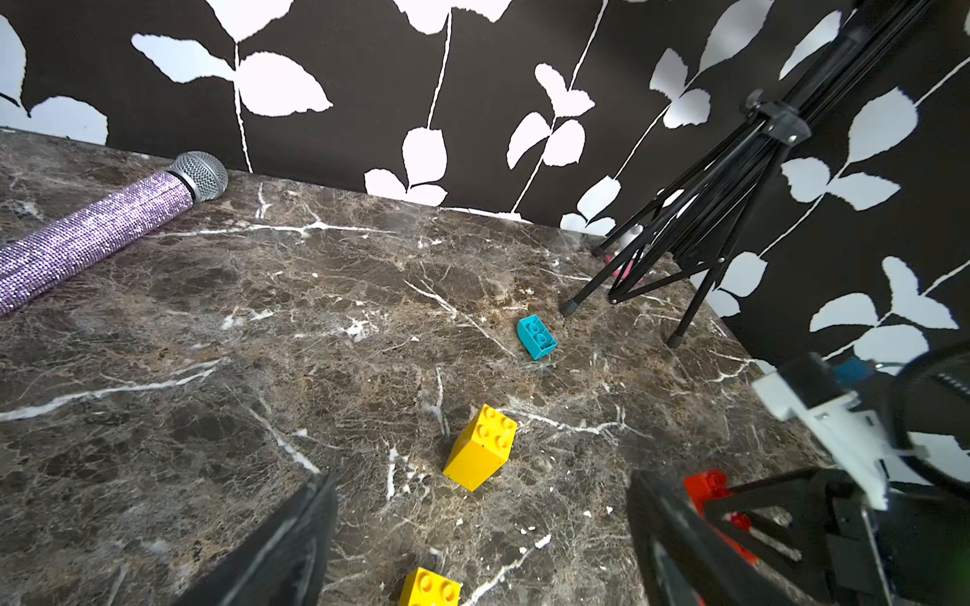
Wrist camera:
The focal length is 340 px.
**Question:** Along the approach axis only, how far from the fingertips to the tall yellow lego brick at [483, 447]? No need to be exact.
**Answer:** 118 millimeters

**Question:** How far ahead of the fingertips is the blue brick at [540, 344], measured along the gripper's pointing direction? No need to be exact.
**Answer:** 293 millimeters

**Question:** In the photo, does the blue brick at [540, 344] appear to the left of the hand? Yes or no?
**Answer:** no

